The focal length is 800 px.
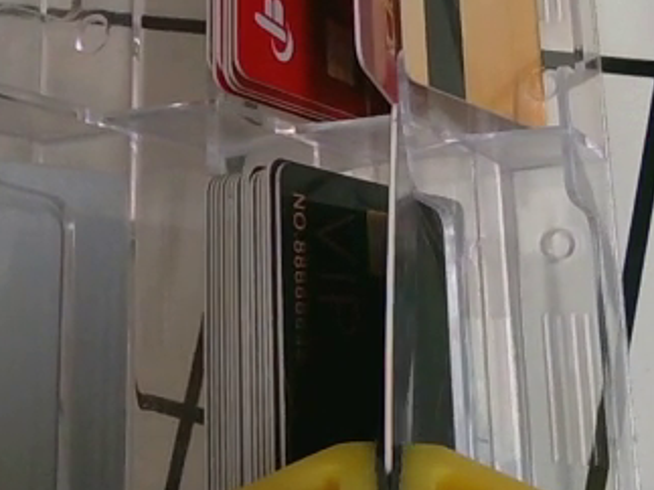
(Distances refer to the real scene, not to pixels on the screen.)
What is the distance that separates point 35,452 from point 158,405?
0.289 ft

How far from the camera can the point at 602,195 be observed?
0.17 meters

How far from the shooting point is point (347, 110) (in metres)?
0.14

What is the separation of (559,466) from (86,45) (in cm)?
16.9

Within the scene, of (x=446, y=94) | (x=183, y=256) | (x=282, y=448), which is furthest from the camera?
(x=183, y=256)

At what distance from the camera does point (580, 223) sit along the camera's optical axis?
0.17 m

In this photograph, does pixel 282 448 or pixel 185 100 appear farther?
pixel 185 100

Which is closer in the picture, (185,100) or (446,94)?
(446,94)

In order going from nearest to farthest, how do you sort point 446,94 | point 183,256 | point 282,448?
point 282,448, point 446,94, point 183,256

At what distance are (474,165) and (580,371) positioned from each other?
1.96 inches

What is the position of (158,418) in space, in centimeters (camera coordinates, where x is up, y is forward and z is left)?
(-4.4, 20.9, 4.2)

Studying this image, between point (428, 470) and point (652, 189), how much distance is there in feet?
0.36

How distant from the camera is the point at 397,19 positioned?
13.5cm

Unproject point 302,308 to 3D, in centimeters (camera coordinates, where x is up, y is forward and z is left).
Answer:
(-0.9, 11.0, 0.3)

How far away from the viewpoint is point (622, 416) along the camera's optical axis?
0.545ft

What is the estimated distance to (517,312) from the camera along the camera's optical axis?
17.4cm

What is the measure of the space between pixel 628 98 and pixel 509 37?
1.34 inches

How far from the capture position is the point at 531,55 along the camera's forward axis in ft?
0.54

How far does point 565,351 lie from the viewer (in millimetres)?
171

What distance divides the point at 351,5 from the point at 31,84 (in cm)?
13.0

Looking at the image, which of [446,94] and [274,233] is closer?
[274,233]

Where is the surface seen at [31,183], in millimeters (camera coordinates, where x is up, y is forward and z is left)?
(9, 123, 44)

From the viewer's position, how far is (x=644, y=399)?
0.17m
